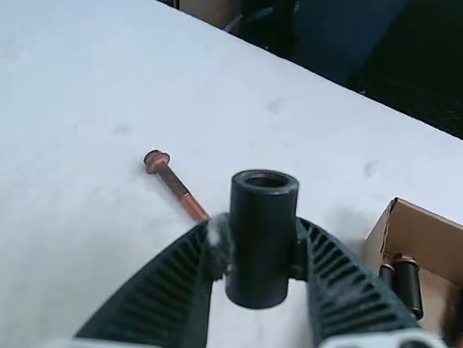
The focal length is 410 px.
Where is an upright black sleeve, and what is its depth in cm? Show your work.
Location: (263, 216)
Edges: (259, 308), (267, 169)
Span in the image = sqrt((267 - 259)^2 + (308 - 169)^2) = 139 px
Physical span: about 4.2 cm
Distance from the camera = focal length * physical span / span in the image = 410 * 4.2 / 139 = 12.4 cm
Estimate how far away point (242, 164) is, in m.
0.357
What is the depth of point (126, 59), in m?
0.420
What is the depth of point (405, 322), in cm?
8.6
